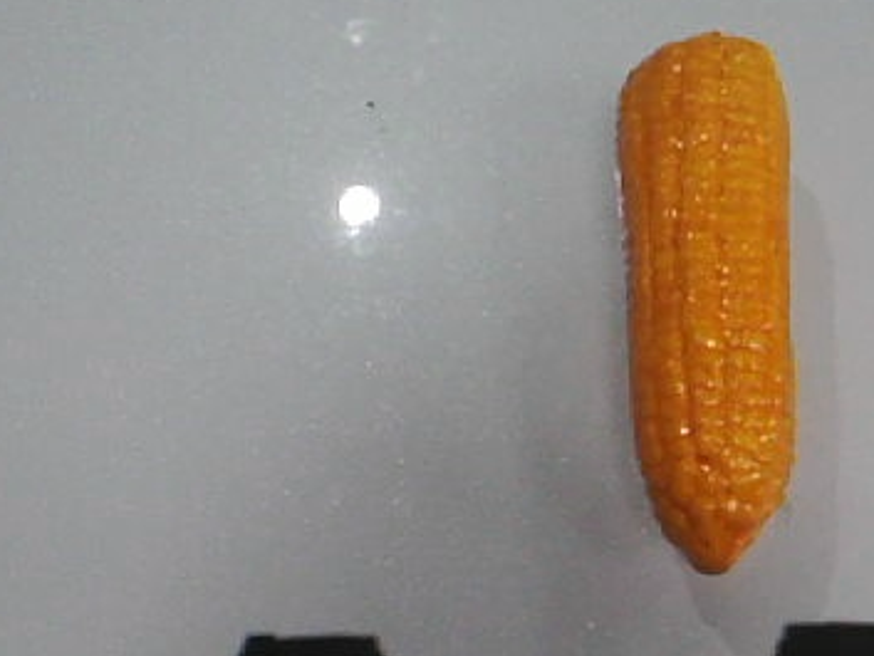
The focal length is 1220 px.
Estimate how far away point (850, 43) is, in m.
0.348
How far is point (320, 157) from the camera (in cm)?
35.2
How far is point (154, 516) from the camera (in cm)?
31.7
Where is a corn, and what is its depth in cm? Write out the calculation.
Position in the image: (701, 110)
Edge pixels: (701, 36), (713, 573)
Size in pixels = sqrt((713 - 701)^2 + (573 - 36)^2) = 537 px
Real size: about 13.2 cm
Depth = focal length * real size / size in pixels = 1220 * 13.2 / 537 = 30.0 cm
